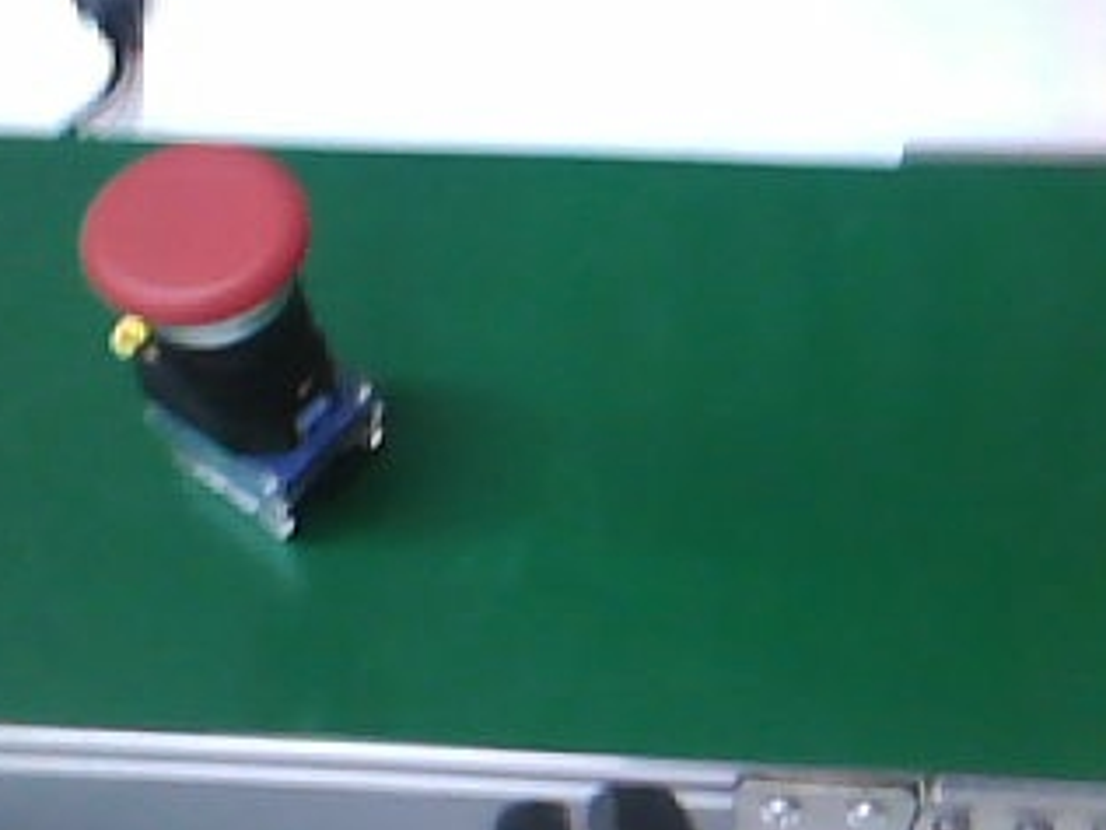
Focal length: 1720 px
The breadth of the red button is about 37 mm.
Along the camera's viewing axis, the red button is 286 mm out.
